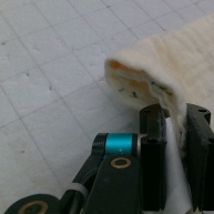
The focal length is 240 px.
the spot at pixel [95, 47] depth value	14.3 cm
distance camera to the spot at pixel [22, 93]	12.5 cm
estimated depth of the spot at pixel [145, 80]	9.6 cm
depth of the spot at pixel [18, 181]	10.3 cm
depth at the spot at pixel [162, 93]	9.1 cm
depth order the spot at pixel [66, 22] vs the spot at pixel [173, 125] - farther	The spot at pixel [66, 22]
